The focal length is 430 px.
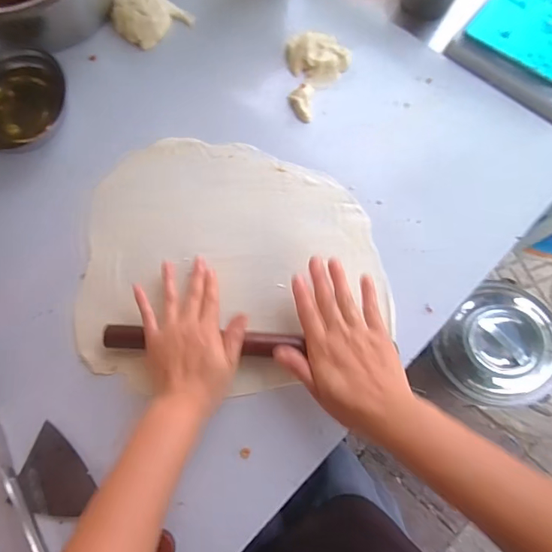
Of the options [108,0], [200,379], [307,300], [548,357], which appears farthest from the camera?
[548,357]

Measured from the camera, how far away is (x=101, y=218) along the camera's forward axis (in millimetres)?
474

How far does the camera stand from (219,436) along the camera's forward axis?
0.460 meters

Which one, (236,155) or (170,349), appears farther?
(236,155)

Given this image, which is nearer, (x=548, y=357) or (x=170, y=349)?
(x=170, y=349)

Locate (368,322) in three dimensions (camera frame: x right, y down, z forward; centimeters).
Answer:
(8.3, 4.5, 45.7)

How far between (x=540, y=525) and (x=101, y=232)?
461mm

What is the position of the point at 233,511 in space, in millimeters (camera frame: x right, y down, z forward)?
(-51, 244, 451)

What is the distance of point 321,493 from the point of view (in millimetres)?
792

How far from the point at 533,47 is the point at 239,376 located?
0.485 metres

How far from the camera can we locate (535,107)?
0.547m

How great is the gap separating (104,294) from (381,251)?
1.042ft

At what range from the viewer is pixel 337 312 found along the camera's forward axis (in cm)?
44.7

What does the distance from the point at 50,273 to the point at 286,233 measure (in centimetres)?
35.0

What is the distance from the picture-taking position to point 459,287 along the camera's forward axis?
1.648 ft

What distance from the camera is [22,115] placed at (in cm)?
48.9

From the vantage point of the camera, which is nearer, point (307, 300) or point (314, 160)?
point (307, 300)

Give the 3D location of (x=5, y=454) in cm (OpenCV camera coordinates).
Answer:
(-30.4, 20.0, 42.8)

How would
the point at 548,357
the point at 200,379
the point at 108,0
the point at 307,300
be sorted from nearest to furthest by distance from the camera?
1. the point at 200,379
2. the point at 307,300
3. the point at 108,0
4. the point at 548,357

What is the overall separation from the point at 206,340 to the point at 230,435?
0.368 feet

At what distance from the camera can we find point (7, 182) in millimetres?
513

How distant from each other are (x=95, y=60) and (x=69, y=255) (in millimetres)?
273

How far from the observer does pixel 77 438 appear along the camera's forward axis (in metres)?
0.475
